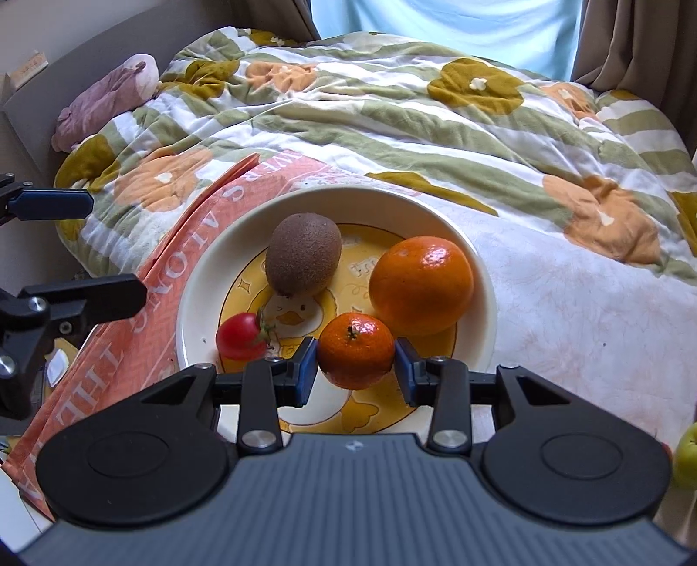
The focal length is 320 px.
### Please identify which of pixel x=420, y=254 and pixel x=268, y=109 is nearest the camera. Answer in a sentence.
Pixel x=420, y=254 sits closer.

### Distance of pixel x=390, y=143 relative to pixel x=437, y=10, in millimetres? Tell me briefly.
About 897mm, straight-line.

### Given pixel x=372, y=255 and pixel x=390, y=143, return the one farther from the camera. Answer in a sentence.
It's pixel x=390, y=143.

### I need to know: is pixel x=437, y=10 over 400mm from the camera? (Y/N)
Y.

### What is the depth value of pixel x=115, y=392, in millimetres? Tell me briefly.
Close to 189mm.

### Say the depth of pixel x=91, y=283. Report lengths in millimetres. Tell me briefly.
Estimated at 87mm.

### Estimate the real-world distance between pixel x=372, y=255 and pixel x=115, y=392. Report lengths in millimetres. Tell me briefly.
231mm

